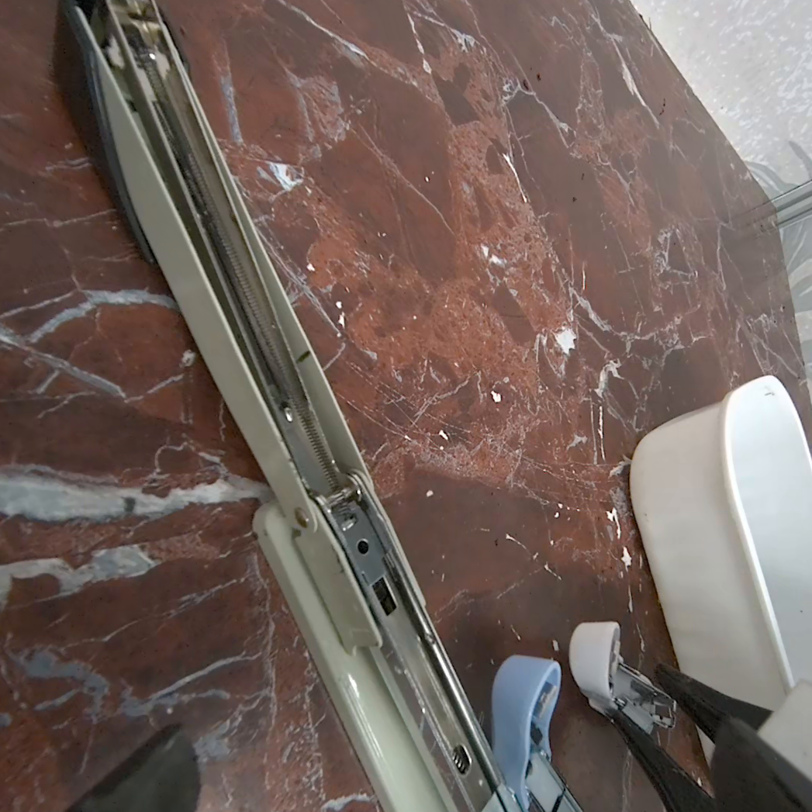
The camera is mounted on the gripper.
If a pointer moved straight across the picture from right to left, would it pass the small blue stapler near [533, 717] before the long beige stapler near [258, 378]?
yes
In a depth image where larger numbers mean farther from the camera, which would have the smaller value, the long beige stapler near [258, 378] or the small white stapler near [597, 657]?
the long beige stapler
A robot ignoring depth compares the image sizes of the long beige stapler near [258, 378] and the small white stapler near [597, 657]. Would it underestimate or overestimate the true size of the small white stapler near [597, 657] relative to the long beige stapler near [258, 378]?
underestimate
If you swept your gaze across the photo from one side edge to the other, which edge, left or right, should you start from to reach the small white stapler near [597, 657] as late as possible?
left
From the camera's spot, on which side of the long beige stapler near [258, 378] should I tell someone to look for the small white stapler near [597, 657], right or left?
right
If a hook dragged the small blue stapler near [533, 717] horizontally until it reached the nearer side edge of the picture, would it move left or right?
right
